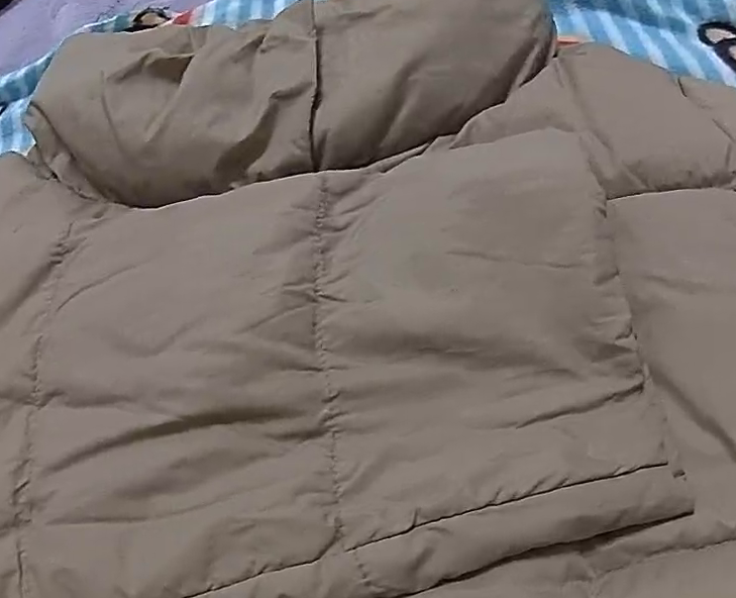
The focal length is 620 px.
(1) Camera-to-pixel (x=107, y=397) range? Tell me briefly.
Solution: Maybe 17.4 cm.
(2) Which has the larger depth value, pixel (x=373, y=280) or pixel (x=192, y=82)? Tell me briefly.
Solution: That would be pixel (x=192, y=82).
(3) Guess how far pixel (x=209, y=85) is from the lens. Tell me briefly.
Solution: Pixel (x=209, y=85) sits about 23.6 cm away.
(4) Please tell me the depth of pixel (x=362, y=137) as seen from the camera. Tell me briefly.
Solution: Close to 23.2 cm.
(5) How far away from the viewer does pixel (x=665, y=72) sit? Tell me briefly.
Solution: I'd say 24.2 cm.
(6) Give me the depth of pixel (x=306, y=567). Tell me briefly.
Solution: I'd say 14.2 cm.
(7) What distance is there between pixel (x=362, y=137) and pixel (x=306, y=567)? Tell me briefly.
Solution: Around 15.4 cm.
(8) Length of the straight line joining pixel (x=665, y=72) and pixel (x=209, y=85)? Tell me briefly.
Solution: approx 18.9 cm
